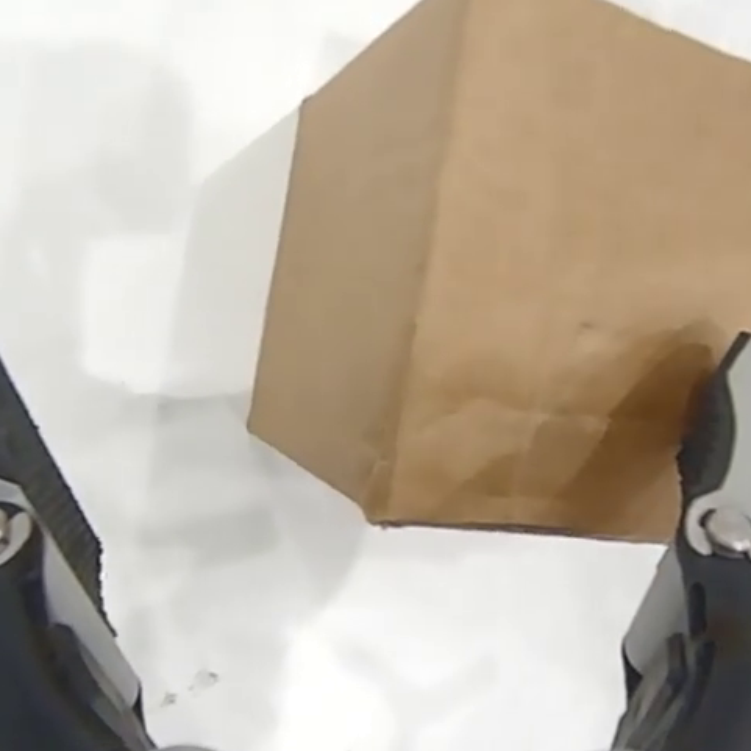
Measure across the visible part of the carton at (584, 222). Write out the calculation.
Real size ≈ 7.8 cm
Endpoints: (535, 530), (619, 8)
Size in pixels = √((619 − 535)² + (530 − 8)²) = 529 px
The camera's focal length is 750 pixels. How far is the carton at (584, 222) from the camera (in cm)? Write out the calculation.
Distance = focal length × real size ÷ size in pixels = 750 × 7.8 ÷ 529 = 11.1 cm
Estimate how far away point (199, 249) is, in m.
0.17
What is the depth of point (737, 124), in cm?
12.0
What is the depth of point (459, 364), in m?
0.10
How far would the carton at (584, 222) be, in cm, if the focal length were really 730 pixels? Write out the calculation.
Distance = focal length × real size ÷ size in pixels = 730 × 7.8 ÷ 529 = 10.8 cm
